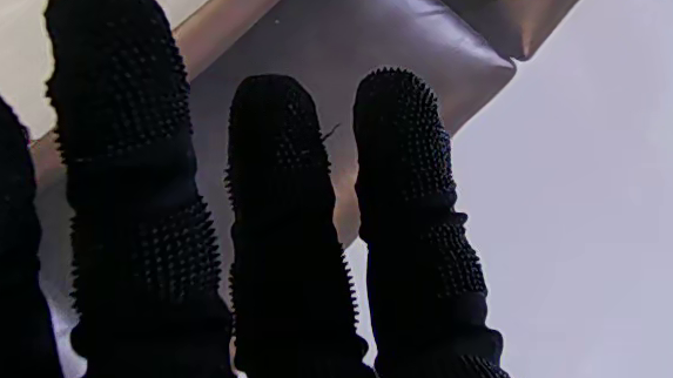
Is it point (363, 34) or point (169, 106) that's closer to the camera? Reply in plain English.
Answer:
The nearer one is point (169, 106).
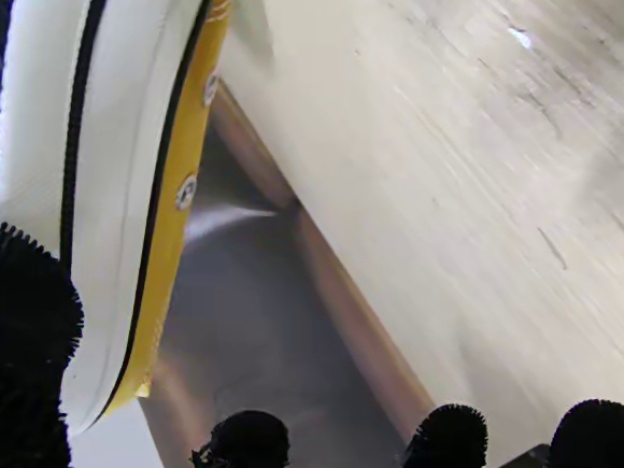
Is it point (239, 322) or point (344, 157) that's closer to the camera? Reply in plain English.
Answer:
The nearer one is point (344, 157).
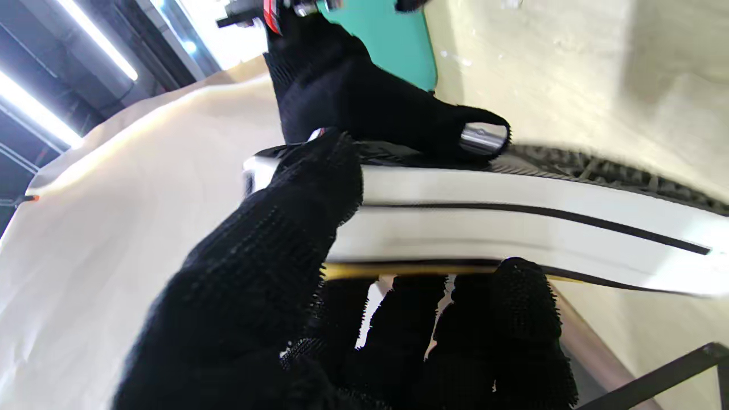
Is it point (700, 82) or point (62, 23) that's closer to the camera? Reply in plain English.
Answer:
The nearer one is point (700, 82).
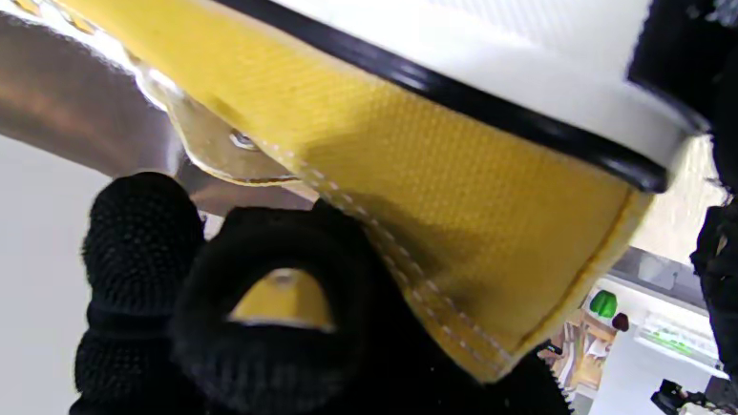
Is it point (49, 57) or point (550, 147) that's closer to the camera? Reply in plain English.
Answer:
The nearer one is point (550, 147).
